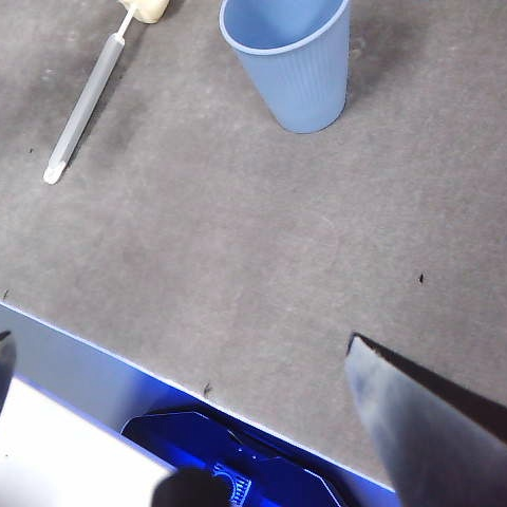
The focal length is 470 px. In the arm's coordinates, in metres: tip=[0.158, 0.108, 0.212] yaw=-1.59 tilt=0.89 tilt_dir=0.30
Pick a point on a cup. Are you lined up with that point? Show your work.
Cup: pixel (298, 78)
Going straight down, the gripper lands at: (294, 425)
Error right in the picture: about 0.035 m
Error up in the picture: about 0.204 m
Picture right, in the arm's axes = (cos(yaw), sin(yaw)) = (cos(-1.59), sin(-1.59)) = (-0.019, -1.000)
Picture up, in the arm's axes = (-sin(yaw), cos(yaw)) = (1.000, -0.019)
Move = error right * picture right + error up * picture up = 0.035 * (-0.019, -1.000) + 0.204 * (1.000, -0.019) = (0.203, -0.039) m
Target = tip + move = (0.158, 0.108) + (0.203, -0.039) = (0.361, 0.069) m
Length of the move = sqrt(0.203^2 + (-0.039)^2) = 0.207 m
Lined up (within 0.02 m)? 0.207 >= 0.02, so no
